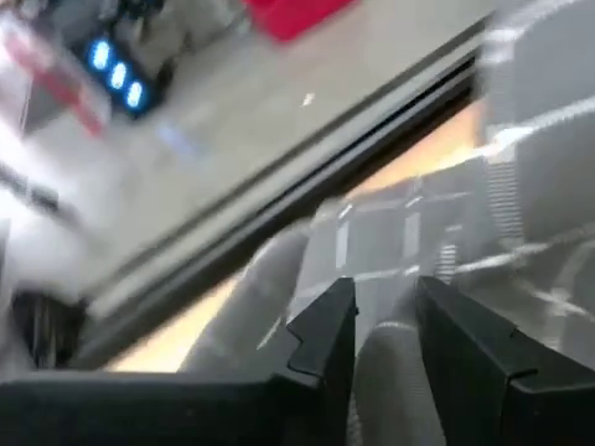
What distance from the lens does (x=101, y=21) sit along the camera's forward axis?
2.58 m

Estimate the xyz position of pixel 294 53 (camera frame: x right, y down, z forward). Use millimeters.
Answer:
(-12, -931, 2222)

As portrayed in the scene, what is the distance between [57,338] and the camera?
250 mm

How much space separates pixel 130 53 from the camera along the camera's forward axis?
267.3 centimetres

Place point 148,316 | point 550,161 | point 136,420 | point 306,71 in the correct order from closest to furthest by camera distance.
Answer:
point 136,420 < point 550,161 < point 148,316 < point 306,71

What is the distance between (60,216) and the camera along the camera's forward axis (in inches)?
81.78

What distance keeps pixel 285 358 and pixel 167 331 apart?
19.3 cm

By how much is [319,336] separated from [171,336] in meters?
0.18

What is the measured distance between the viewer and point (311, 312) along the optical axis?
8.1 centimetres

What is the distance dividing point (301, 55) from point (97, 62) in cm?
117.4

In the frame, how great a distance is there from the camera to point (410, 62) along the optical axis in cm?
170.6

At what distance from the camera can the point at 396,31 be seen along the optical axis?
1.94 metres

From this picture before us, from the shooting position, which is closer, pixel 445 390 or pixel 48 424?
pixel 48 424

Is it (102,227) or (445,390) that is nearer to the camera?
(445,390)

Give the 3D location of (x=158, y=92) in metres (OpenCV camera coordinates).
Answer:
(-0.866, -0.821, 2.617)

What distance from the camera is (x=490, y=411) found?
0.06m

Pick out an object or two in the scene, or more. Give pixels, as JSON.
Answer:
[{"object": "grey towel", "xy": [384, 361]}]

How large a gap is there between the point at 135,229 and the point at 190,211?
259 mm
